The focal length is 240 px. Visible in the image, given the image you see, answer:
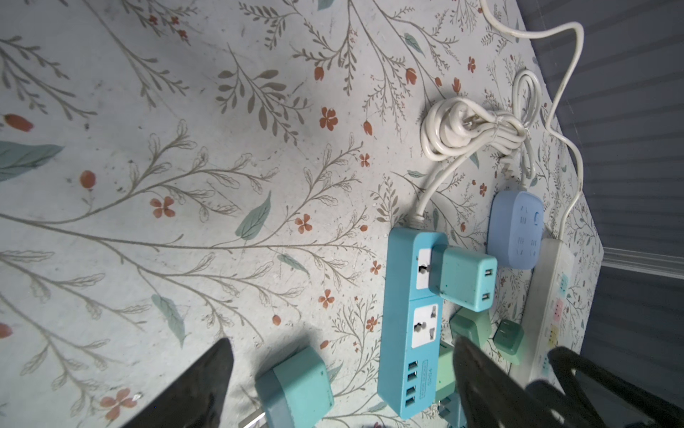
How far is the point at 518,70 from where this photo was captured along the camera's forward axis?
0.347 m

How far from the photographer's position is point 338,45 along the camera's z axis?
191 mm

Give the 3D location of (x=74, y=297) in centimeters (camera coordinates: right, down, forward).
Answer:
(-13.5, 3.9, 12.1)

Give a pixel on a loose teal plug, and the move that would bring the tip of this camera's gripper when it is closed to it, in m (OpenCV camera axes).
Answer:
(296, 389), offset (-0.030, 0.059, 0.067)

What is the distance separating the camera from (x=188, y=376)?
0.073 meters

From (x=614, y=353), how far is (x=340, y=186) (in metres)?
0.895

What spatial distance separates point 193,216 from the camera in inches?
5.73

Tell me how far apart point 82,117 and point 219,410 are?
0.143 meters

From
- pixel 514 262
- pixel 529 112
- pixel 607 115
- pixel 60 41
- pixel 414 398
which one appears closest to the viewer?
pixel 60 41

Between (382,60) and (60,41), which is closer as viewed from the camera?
(60,41)

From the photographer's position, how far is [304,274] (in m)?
0.188

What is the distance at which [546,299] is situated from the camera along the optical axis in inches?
15.23

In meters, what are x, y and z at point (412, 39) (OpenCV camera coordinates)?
(0.068, -0.158, 0.233)

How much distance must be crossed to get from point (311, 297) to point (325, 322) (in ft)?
0.084

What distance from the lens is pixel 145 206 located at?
0.133m

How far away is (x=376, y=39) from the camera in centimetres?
21.0

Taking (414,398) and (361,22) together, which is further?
(414,398)

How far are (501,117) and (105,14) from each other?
0.351 metres
